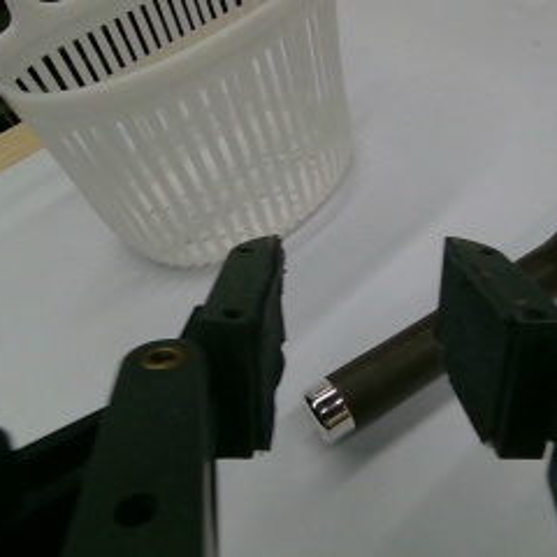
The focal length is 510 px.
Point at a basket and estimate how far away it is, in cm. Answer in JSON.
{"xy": [177, 98], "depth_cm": 15.6}
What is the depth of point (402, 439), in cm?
15.8
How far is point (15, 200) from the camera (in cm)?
28.6
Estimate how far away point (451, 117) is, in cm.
26.1
